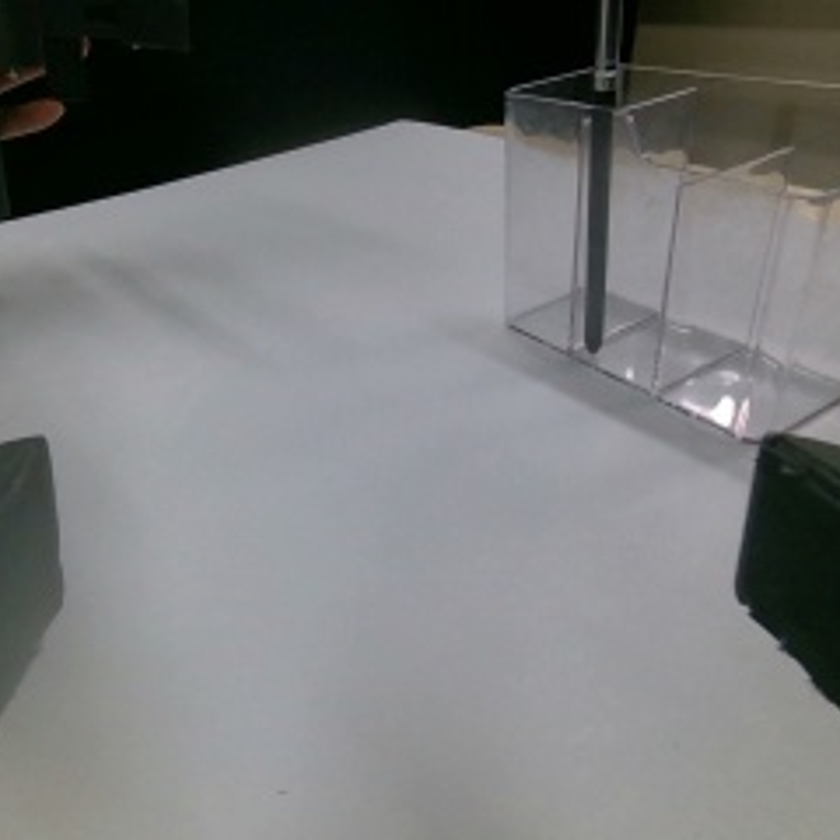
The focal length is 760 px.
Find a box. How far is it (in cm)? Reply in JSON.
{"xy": [722, 246], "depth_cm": 23.2}
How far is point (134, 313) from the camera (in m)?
0.40
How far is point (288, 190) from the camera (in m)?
0.54
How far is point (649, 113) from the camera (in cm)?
27.1
